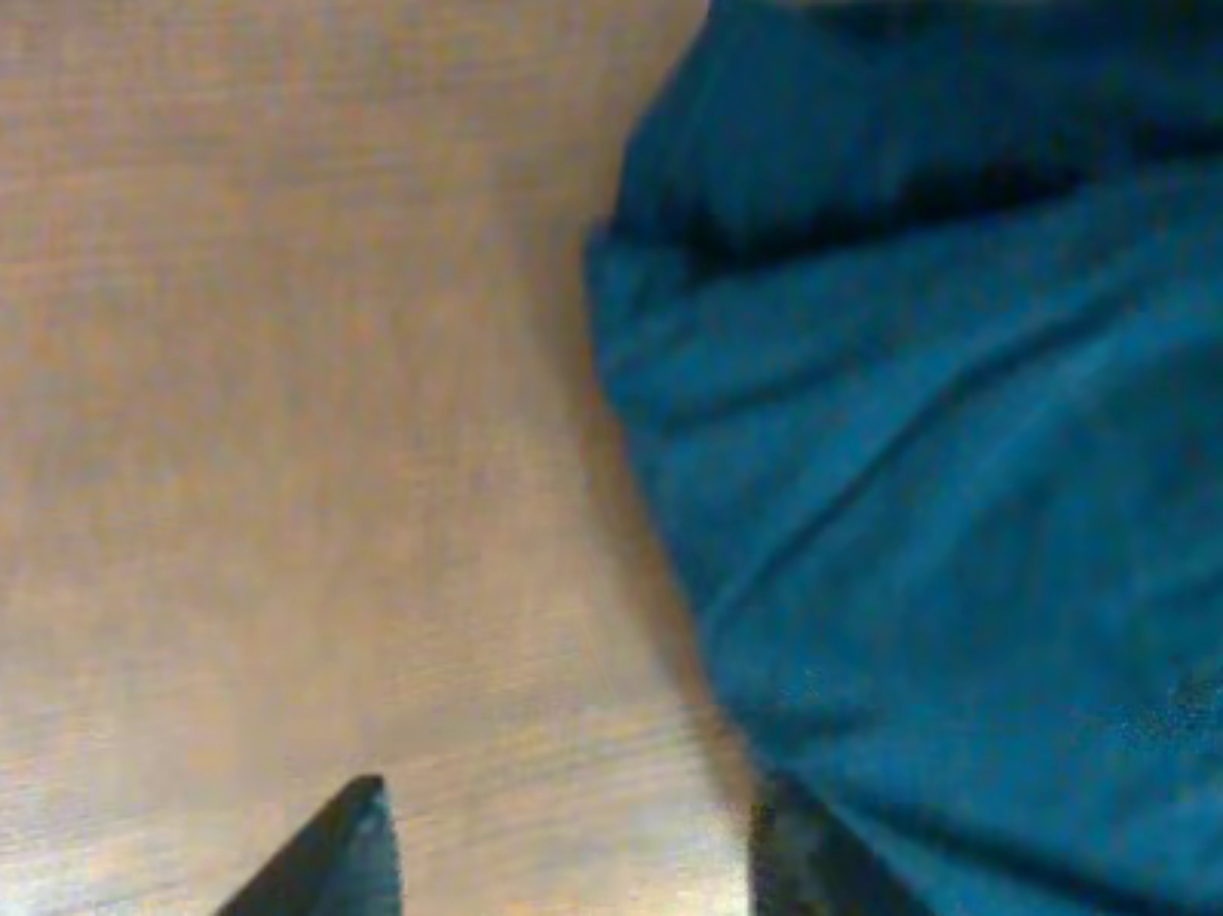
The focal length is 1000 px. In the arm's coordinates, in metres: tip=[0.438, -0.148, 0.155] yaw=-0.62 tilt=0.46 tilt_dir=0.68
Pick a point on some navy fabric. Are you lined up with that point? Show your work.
Navy fabric: pixel (1074, 277)
Where the gripper would land: (495, 596)
Error right in the image: about 0.156 m
Error up in the image: about 0.087 m
Image right, in the arm's axes = (cos(yaw), sin(yaw)) = (cos(-0.62), sin(-0.62)) = (0.814, -0.581)
Image up, in the arm's axes = (-sin(yaw), cos(yaw)) = (0.581, 0.814)
Move = error right * image right + error up * image up = 0.156 * (0.814, -0.581) + 0.087 * (0.581, 0.814) = (0.178, -0.020) m
Goal = tip + move = (0.438, -0.148) + (0.178, -0.020) = (0.616, -0.168) m
Distance to move = sqrt(0.178^2 + (-0.020)^2) = 0.179 m
Lined up (within 0.02 m)? 0.179 >= 0.02, so no
